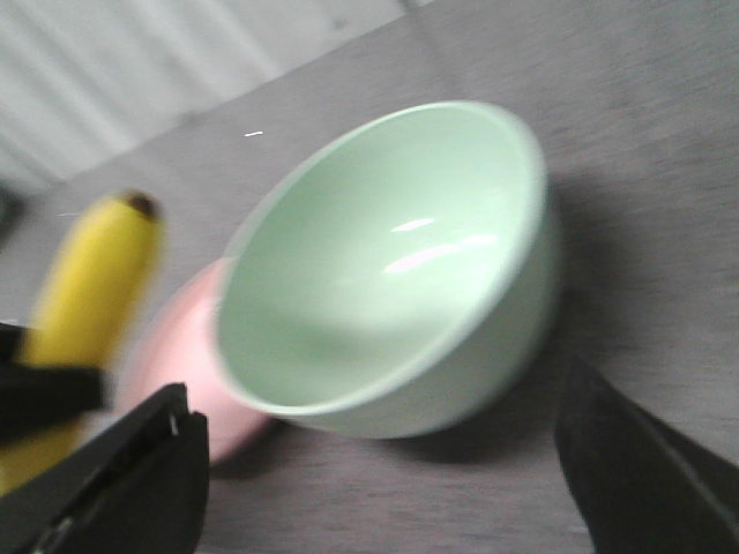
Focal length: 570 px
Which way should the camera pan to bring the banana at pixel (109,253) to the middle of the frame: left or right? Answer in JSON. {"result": "left"}
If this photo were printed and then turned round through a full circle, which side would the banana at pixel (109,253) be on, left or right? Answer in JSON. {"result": "left"}
